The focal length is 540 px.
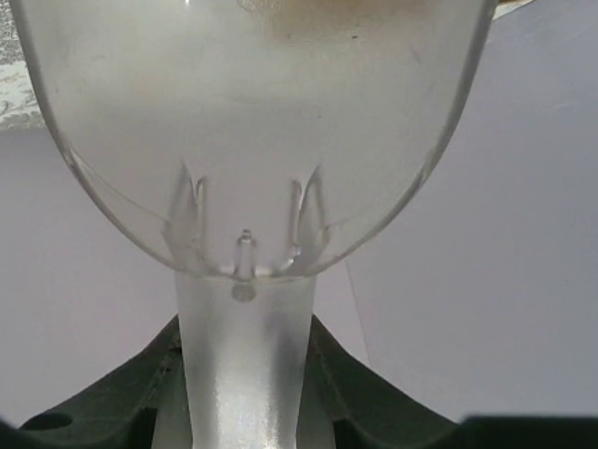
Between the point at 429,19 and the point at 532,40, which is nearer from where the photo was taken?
the point at 429,19

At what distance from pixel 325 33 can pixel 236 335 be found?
5.5 cm

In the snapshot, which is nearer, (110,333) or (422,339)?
(110,333)

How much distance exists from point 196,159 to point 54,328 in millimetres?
515

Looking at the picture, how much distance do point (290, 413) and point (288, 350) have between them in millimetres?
19

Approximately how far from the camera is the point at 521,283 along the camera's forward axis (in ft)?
2.138

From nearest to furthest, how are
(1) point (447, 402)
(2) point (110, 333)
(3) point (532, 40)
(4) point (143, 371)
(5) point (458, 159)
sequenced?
(4) point (143, 371) → (2) point (110, 333) → (3) point (532, 40) → (5) point (458, 159) → (1) point (447, 402)

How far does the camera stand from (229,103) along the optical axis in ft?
0.224

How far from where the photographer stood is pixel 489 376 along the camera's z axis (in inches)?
27.33

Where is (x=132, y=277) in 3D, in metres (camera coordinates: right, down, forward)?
(-0.184, 0.059, 0.586)

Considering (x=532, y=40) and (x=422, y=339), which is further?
(x=422, y=339)

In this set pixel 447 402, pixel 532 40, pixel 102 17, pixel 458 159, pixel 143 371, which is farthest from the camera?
pixel 447 402

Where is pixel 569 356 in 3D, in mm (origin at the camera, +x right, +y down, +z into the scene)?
(301, 147, 625)

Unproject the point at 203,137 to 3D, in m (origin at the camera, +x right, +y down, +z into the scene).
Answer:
(-0.013, -0.011, 0.071)

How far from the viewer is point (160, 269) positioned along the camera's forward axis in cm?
60.9

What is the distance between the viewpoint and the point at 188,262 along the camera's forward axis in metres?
0.082

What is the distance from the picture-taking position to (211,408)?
108mm

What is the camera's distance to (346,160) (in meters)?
0.075

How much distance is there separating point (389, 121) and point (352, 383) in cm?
4.2

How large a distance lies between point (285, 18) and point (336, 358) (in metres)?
0.061

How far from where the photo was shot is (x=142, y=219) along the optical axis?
0.079 meters

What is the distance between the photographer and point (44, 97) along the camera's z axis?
0.071m
